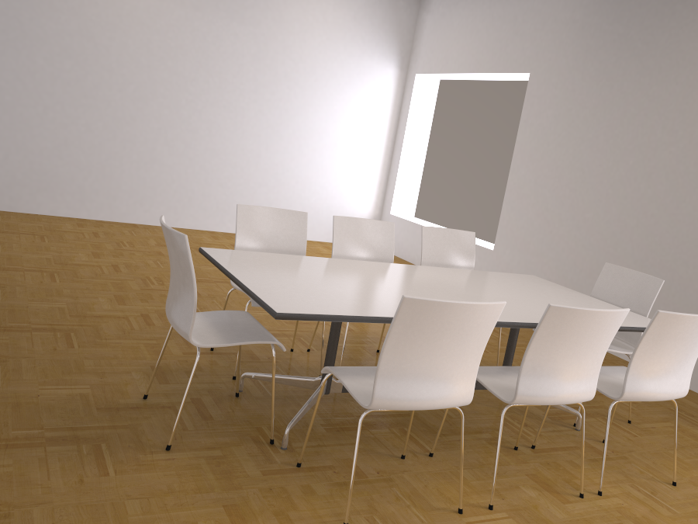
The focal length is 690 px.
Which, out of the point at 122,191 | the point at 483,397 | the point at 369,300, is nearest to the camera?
the point at 369,300

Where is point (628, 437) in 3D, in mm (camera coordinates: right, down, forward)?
(1661, 1041, 4073)

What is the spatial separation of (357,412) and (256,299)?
1152 millimetres

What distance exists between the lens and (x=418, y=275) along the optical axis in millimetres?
4038

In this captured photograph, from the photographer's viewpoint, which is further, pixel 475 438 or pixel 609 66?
pixel 609 66

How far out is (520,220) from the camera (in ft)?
23.6

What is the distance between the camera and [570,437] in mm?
3916

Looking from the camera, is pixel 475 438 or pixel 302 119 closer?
pixel 475 438

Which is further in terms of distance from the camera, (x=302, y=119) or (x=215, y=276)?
(x=302, y=119)

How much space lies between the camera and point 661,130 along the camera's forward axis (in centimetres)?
571

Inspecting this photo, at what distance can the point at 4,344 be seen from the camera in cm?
385

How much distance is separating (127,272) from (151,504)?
11.9 feet

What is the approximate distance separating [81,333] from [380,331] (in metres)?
2.24

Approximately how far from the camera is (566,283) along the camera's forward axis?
6544mm

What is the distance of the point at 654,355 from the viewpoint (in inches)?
126

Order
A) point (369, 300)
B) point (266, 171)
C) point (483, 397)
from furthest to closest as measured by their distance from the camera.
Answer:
point (266, 171) → point (483, 397) → point (369, 300)

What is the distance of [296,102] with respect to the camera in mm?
8817

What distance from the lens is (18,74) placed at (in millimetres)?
7396

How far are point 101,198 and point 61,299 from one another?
3.48m

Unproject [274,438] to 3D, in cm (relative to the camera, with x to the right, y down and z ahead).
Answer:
(-35, 83, 327)

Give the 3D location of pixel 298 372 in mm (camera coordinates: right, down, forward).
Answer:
(-308, 669, 4209)

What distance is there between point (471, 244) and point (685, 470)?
2049 millimetres

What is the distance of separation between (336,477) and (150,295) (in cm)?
283
